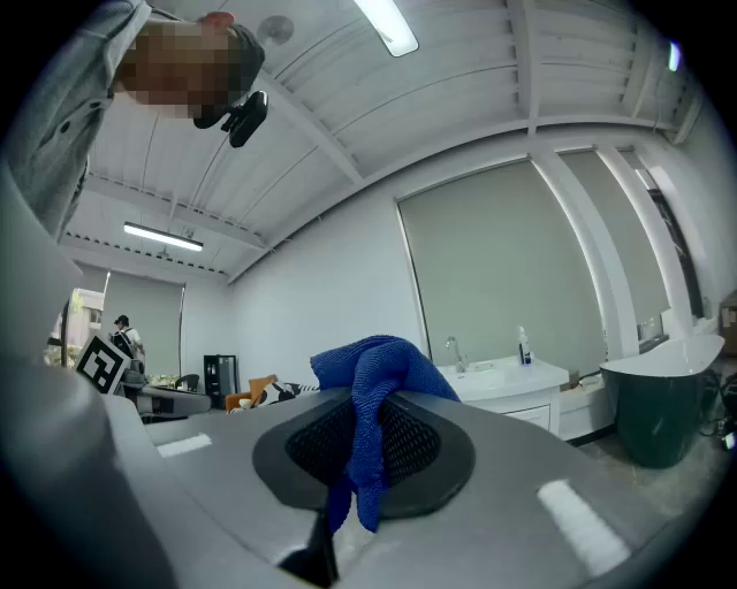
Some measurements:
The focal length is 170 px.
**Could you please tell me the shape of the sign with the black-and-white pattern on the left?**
It is a square, tilted so that it stands partly on one corner.

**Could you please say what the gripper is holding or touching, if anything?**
A blue cloth.

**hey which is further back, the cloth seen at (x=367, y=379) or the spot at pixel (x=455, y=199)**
spot at pixel (x=455, y=199)

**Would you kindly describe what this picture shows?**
A fisheye view from a gripper shows a bright white room with a washbasin, a freestanding bathtub, large covered windows and people, with a blue cloth in front of the camera.

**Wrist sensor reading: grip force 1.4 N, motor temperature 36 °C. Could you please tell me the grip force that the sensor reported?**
1.4 N.

